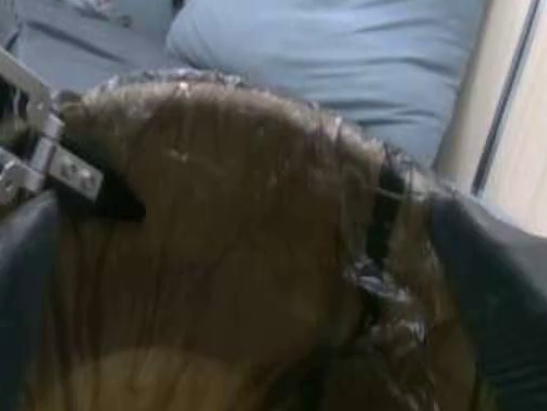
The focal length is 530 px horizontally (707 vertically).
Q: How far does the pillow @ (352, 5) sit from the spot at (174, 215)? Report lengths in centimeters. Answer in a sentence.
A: The actual distance between the spot at (174, 215) and the pillow @ (352, 5) is close to 89.9 centimeters.
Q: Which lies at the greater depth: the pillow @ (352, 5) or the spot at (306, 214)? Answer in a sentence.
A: In terms of distance to the camera, between the pillow @ (352, 5) and the spot at (306, 214) the larger belongs to the pillow @ (352, 5).
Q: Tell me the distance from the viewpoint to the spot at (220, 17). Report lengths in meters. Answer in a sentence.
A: Along the camera's viewing axis, the spot at (220, 17) is 1.161 meters out.
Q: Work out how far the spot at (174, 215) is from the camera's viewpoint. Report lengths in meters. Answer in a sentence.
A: Looking through the camera, the spot at (174, 215) is about 0.236 meters away.
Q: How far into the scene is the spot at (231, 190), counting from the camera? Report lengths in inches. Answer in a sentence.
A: Seen from the camera, the spot at (231, 190) lies at a depth of 9.1 inches.
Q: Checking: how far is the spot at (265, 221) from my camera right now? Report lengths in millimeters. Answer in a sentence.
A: From the viewpoint of this photo, the spot at (265, 221) is 238 millimeters away.
